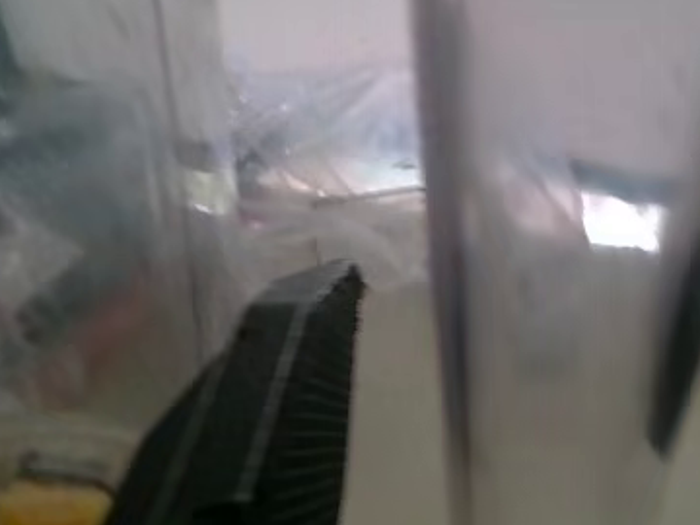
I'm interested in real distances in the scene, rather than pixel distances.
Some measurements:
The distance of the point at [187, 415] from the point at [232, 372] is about six millimetres.
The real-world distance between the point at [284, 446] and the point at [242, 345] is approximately thirteen millimetres.
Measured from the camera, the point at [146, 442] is sixty-six millimetres away.
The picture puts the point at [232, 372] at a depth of seventy-two millimetres.
